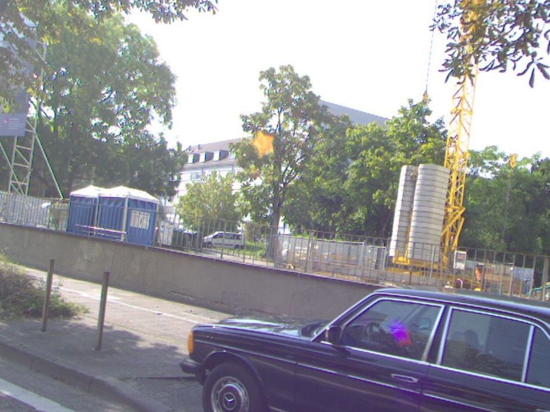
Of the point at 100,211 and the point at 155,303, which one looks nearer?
the point at 155,303

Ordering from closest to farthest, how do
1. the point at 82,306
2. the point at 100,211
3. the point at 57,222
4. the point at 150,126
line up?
1. the point at 82,306
2. the point at 100,211
3. the point at 57,222
4. the point at 150,126

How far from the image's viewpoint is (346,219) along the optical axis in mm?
50333

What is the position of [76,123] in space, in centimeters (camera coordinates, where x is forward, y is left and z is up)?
(3208, 1044, 416)

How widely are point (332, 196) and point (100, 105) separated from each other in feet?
67.7

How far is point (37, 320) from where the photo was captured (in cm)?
845

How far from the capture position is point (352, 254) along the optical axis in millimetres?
40218

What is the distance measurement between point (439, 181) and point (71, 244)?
2232 cm

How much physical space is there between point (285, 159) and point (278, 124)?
3.28 metres

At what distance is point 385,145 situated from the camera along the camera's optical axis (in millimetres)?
38252

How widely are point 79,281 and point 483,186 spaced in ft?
182

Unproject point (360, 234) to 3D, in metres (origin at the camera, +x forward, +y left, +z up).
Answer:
(58.18, -8.52, -2.77)

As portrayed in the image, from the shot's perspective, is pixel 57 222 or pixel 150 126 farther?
pixel 150 126

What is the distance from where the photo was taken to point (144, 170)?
37.6 meters

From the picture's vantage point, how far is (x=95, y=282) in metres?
13.6

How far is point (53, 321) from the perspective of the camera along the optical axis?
846cm

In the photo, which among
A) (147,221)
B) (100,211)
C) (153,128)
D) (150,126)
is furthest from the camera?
(150,126)

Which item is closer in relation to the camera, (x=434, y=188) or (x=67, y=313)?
(x=67, y=313)

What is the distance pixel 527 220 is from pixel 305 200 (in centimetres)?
3246

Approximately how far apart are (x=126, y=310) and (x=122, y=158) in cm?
3127

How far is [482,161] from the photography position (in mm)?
62854

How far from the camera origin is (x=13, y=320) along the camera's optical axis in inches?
319

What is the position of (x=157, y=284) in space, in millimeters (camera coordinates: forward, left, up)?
(12421, 2449, -1603)
